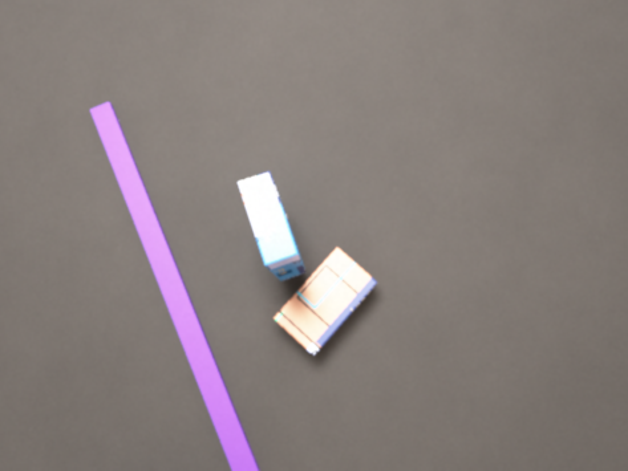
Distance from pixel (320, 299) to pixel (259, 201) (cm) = 7.3
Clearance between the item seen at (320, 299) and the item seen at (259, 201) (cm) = 0.5
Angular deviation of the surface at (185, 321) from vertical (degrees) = 90
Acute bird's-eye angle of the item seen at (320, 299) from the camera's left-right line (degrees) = 48
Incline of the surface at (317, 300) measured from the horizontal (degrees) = 0
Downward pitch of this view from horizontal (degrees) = 79
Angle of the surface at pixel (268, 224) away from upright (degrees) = 90
